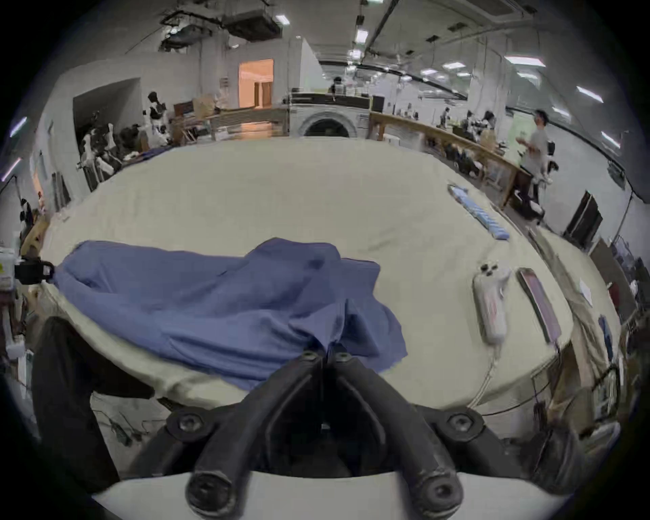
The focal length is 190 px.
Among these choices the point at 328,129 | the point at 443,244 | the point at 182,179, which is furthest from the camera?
the point at 328,129

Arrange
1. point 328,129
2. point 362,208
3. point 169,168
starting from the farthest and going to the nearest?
point 328,129, point 169,168, point 362,208

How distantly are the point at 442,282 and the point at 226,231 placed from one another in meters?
0.332

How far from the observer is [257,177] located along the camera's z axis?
0.436 meters

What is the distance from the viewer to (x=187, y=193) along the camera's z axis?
37.9 centimetres

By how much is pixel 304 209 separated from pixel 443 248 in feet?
0.828

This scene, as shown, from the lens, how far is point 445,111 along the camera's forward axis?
3.928 m

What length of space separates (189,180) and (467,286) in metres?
0.693

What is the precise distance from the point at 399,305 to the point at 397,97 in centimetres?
831.5

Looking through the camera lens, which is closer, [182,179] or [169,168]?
[182,179]

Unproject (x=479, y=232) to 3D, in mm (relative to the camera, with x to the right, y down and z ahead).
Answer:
(357, -65, 347)

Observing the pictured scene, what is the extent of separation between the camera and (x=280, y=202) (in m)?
0.346

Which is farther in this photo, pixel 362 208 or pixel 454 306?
pixel 362 208

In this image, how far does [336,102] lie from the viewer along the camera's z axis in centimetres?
106.8

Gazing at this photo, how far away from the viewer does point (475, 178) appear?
2.913 meters

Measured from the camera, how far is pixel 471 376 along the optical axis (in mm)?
143

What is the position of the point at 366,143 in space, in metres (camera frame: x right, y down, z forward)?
(0.211, -0.602, 0.857)

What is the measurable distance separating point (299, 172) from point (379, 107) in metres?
7.872

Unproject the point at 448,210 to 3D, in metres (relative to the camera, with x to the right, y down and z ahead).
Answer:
(0.301, -0.122, 0.398)

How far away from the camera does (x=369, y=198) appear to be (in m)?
0.383

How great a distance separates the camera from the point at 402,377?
151 mm

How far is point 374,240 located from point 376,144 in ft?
2.680

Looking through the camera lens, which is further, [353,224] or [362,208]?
[362,208]
